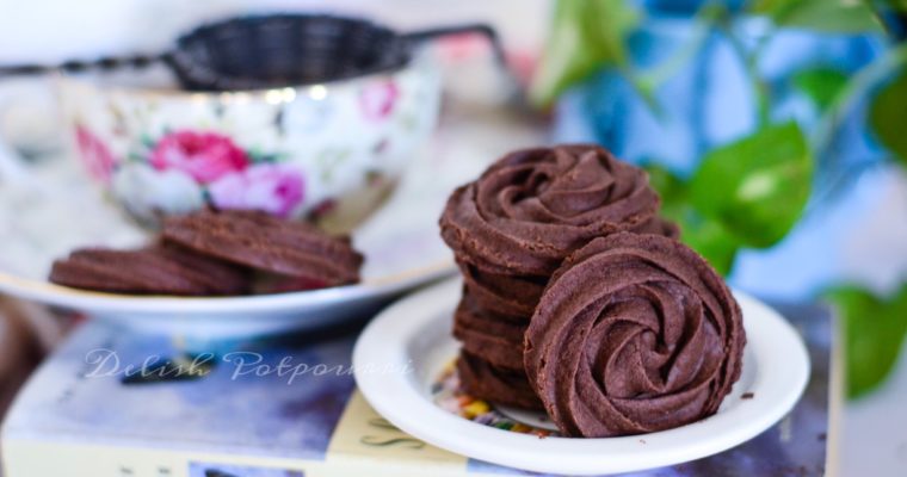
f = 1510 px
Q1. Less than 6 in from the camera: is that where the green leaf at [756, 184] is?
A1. No.

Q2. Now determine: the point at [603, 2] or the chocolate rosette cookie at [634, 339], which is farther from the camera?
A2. The point at [603, 2].

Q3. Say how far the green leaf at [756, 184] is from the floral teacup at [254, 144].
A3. 5.3 in.

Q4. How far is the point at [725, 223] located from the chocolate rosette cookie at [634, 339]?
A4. 3.4 in.

